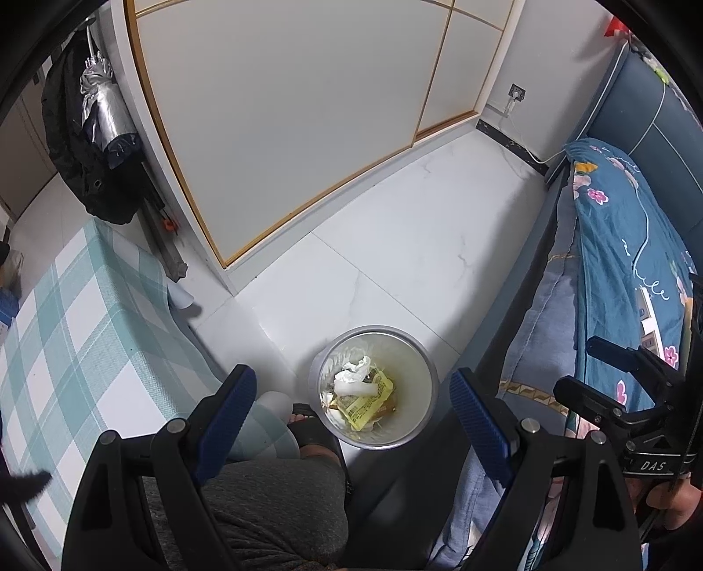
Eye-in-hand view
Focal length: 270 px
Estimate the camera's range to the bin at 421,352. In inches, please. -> roughly 17.8 inches
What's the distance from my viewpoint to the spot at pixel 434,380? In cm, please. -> roughly 43.3 centimetres
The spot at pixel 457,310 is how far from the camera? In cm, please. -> roughly 76.4 centimetres
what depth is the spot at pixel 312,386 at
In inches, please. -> roughly 16.3 inches
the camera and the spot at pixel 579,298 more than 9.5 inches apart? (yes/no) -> yes
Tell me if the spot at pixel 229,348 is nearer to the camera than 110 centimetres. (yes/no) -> yes
